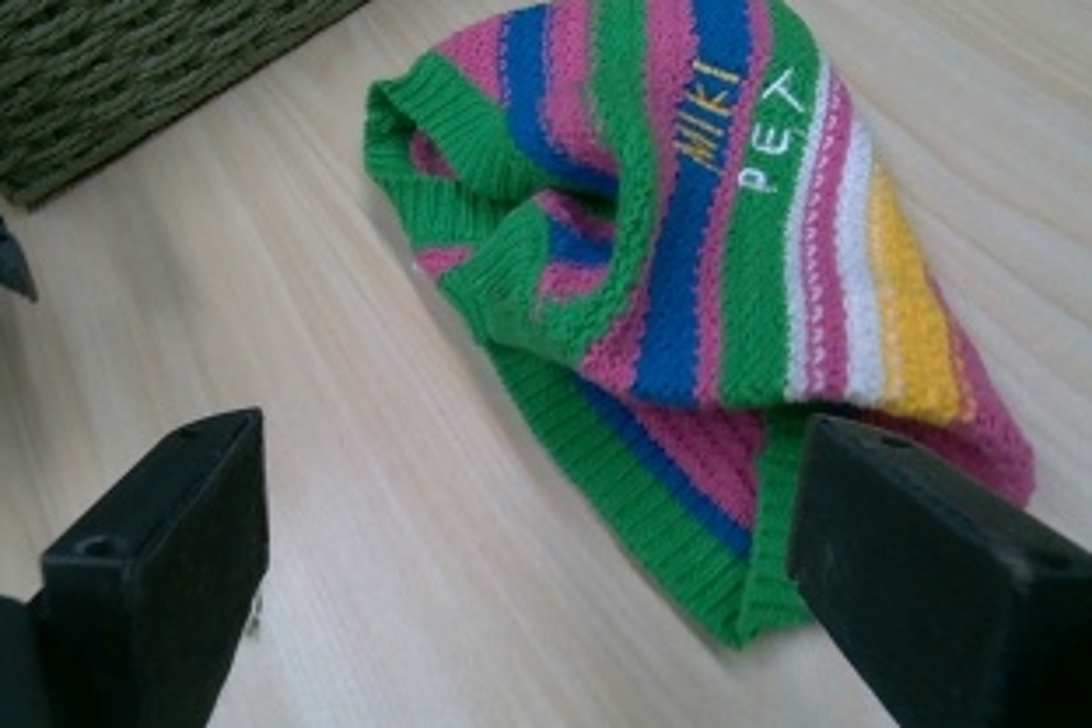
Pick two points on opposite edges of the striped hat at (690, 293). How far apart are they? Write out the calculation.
Real size ≈ 11.2 cm
Endpoints: (508, 390), (891, 187)
Size in the image = √((891 - 508)² + (390 - 187)²) = 433 px
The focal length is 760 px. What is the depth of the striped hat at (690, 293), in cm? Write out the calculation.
Distance = focal length × real size / size in the image = 760 × 11.2 / 433 = 19.7 cm
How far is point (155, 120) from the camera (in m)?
0.308
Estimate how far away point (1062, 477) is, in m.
0.169
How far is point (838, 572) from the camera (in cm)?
8.9
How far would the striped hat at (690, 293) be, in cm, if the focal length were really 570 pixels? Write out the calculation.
Distance = focal length × real size / size in the image = 570 × 11.2 / 433 = 14.7 cm
